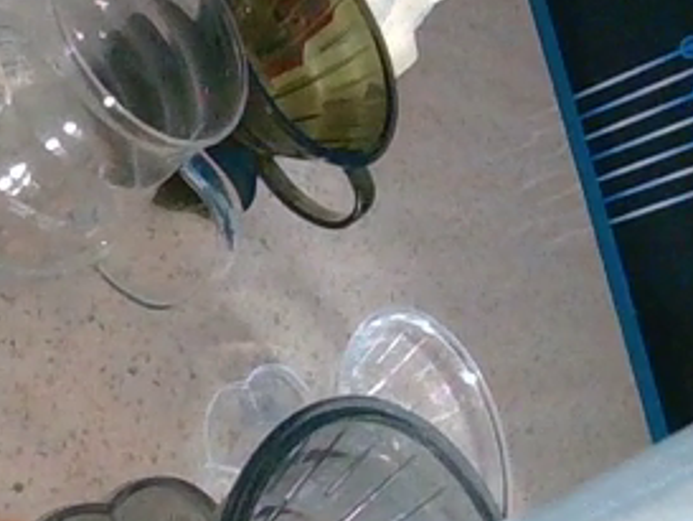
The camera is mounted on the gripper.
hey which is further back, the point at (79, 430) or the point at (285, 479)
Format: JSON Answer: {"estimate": "point at (79, 430)"}
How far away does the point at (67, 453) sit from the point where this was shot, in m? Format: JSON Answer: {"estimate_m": 0.336}
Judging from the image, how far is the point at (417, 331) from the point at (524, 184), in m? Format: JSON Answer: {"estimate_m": 0.344}
